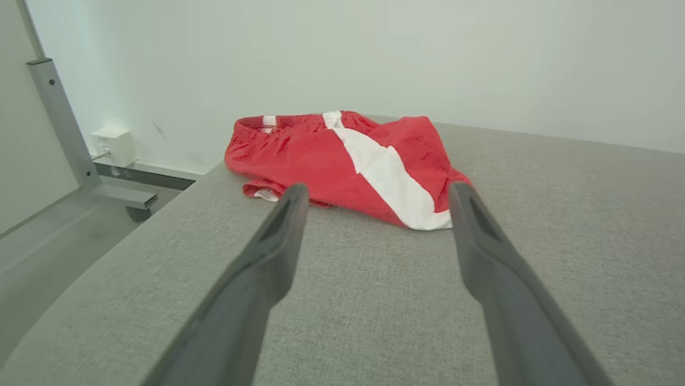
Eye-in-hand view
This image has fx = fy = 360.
| camera depth of pixel 470,29 | 576 millimeters |
| depth of pixel 330,283 | 266 millimeters |
| real distance pixel 330,283 to pixel 89,368 | 156 millimeters |
| farther from lens, pixel 631,141 or pixel 451,336 | pixel 631,141 |
| Distance (pixel 631,141, pixel 658,283) | 486 millimeters |
| pixel 658,283 compared to pixel 121,189, nearer | pixel 658,283 |
